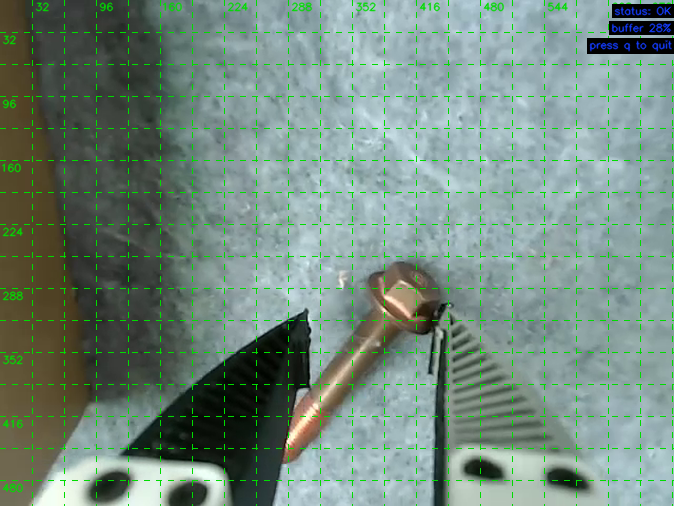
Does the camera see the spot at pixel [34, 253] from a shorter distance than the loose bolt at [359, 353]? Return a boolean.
True

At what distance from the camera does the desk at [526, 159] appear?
Somewhere near 0.113 m.

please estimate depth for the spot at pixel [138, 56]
About 0.103 m.

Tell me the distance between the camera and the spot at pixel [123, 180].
I'd estimate 0.115 m.

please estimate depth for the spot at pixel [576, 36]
0.102 m from the camera.

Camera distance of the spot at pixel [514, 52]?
Roughly 0.103 m from the viewpoint.

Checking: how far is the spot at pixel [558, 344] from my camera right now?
That's 0.134 m.

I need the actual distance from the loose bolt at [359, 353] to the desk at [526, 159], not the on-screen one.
The distance is about 0.064 m.

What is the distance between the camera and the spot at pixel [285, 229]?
It's roughly 0.120 m from the lens.

